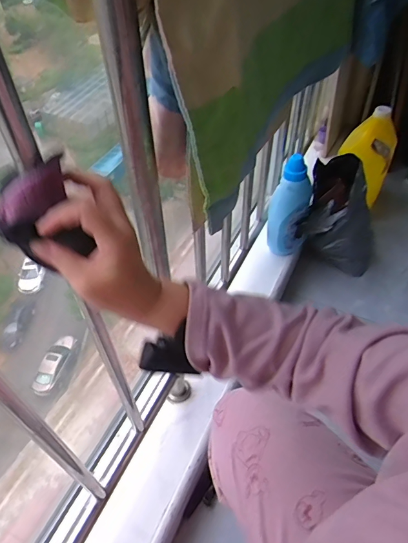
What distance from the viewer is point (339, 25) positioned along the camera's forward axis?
0.746m

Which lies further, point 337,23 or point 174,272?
point 174,272

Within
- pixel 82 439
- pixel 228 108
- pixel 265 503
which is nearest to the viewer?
pixel 228 108

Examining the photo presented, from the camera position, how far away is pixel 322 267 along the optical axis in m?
1.267

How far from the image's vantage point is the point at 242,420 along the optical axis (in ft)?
2.133

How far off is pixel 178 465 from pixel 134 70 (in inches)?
42.20

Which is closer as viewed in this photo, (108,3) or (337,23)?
(108,3)

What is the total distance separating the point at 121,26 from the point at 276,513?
62.2cm

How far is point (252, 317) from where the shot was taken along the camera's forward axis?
0.397m

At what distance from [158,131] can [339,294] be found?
0.938 m

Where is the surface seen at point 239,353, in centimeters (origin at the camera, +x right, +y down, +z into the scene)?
(3.5, 8.2, 38.8)

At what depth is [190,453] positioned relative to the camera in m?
1.151

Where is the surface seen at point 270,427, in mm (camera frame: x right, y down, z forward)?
(106, 249, 622)

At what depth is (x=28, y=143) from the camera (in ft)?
0.964

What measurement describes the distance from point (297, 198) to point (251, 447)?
652 millimetres

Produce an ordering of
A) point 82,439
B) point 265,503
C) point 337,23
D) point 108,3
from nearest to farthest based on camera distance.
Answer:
1. point 108,3
2. point 265,503
3. point 337,23
4. point 82,439

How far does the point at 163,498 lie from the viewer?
1091mm

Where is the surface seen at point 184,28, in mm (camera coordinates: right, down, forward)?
(-16, -203, 326)

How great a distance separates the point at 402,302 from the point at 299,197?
1.585ft

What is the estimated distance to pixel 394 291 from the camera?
121.7 centimetres

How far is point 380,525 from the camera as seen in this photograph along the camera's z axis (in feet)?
0.849

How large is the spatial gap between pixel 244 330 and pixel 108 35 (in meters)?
0.297

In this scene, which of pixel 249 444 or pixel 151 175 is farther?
pixel 249 444
